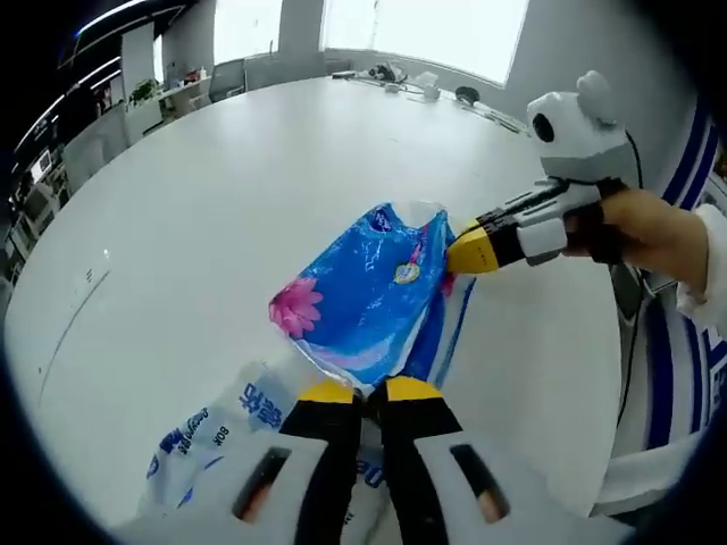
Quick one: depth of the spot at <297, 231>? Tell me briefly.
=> 0.209 metres from the camera.
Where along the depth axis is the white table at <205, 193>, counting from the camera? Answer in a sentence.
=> It's 0.232 metres away.
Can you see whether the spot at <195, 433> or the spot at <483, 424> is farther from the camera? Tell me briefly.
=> the spot at <483, 424>
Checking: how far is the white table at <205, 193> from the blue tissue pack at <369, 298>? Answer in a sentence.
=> My estimate is 0.250 metres.
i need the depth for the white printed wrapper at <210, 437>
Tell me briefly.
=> Looks like 0.089 metres.
